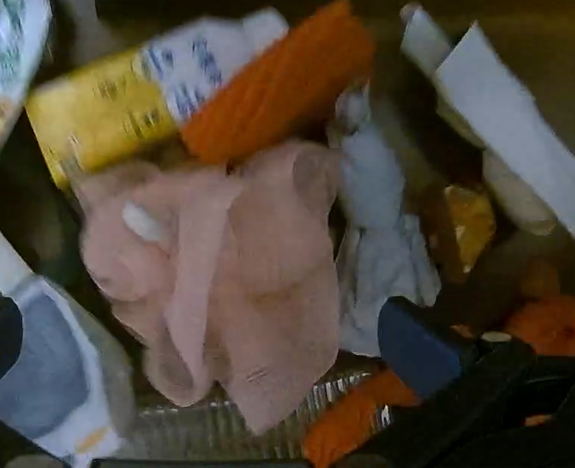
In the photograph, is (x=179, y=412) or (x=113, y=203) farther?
(x=179, y=412)

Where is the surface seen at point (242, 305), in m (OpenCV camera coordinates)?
(-0.016, 0.027, 0.210)

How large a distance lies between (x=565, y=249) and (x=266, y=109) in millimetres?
228

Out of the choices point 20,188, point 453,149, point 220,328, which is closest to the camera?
point 220,328

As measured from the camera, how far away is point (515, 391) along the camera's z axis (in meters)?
0.088

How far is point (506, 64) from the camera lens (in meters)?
0.325

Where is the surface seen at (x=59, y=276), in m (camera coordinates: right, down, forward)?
(-0.117, 0.024, 0.275)

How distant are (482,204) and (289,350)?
0.450ft

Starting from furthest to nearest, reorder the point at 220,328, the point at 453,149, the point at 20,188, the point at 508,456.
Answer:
the point at 453,149
the point at 20,188
the point at 220,328
the point at 508,456

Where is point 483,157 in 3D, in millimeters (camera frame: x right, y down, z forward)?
(110, -40, 301)

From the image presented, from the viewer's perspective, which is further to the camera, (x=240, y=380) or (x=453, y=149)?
(x=453, y=149)

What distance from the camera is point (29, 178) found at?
0.271 meters

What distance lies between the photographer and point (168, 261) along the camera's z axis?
0.210m

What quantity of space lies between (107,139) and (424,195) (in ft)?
0.560

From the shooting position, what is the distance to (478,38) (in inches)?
11.93

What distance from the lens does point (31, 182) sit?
0.891 ft

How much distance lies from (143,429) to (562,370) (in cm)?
24.1

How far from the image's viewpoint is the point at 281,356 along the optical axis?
0.215 m

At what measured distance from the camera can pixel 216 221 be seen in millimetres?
206

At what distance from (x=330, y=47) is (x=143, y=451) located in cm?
22.3

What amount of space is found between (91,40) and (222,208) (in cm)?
14.5

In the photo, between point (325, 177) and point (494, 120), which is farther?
point (494, 120)

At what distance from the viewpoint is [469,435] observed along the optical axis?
0.075 m
